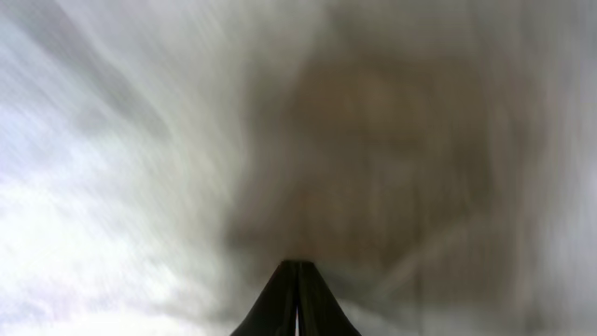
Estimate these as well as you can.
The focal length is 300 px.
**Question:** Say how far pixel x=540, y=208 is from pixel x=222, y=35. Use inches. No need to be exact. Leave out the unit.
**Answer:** 4

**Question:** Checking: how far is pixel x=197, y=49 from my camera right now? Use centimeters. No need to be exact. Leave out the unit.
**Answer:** 9

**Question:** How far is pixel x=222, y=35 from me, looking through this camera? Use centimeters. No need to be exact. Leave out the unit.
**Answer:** 9

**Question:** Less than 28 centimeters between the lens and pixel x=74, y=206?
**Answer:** Yes.

